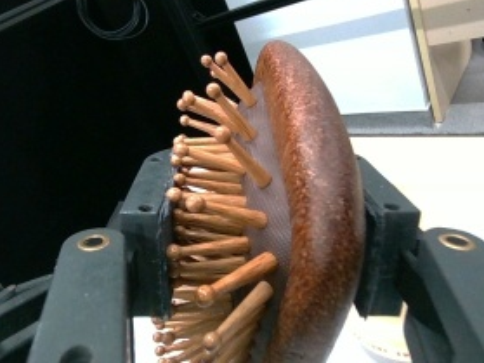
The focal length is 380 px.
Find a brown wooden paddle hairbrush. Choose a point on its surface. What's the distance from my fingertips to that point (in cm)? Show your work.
Where the fingertips would meet: pixel (247, 176), depth ≈ 11.2 cm
Brown wooden paddle hairbrush: pixel (266, 254), depth ≈ 8.1 cm
Forward = object depth - fingertip depth = 8.1 - 11.2 = -3.1 cm
Right of the fingertips ≈ 0.2 cm
Down from the fingertips ≈ 1.5 cm
Straight-line distance = √(forward² + right² + down²) = √((-3.1)² + 0.2² + 1.5²) = 3.4 cm
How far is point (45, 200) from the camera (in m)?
1.33
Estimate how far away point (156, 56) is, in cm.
156.8
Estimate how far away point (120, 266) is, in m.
0.07
